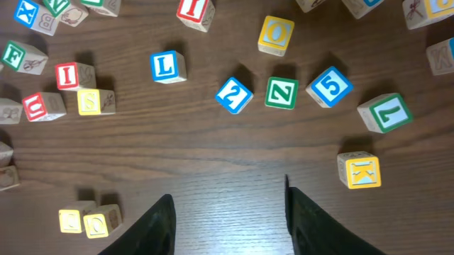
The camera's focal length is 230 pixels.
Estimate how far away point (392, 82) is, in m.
0.24
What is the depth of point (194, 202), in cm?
29.2
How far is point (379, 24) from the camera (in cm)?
24.1
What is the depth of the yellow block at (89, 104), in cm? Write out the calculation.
Physical span ~ 3.0 cm
Endpoints: (88, 89), (90, 115)
Span in the image = sqrt((90 - 88)**2 + (115 - 89)**2) = 26 px
Depth = focal length * physical span / span in the image = 230 * 3.0 / 26 = 26.5 cm
